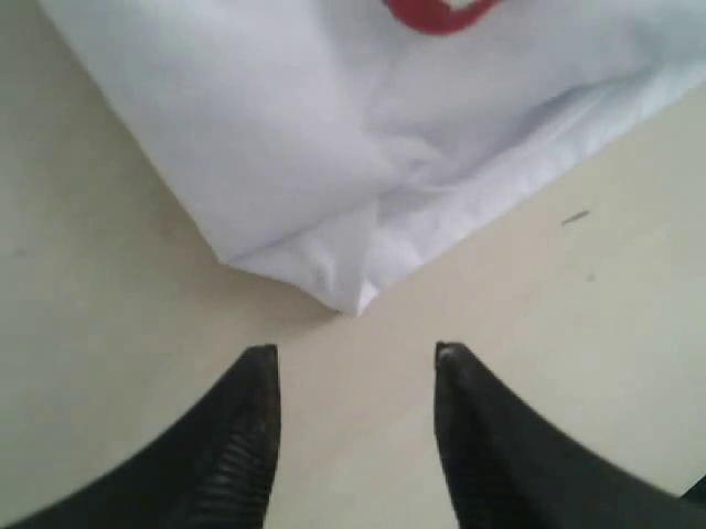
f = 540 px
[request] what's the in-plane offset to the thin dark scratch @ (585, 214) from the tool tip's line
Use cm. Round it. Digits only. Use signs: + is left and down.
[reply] (-10, 0)
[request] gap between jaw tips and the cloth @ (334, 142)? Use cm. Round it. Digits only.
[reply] 7
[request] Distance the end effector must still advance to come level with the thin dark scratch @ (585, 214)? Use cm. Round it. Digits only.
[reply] 12
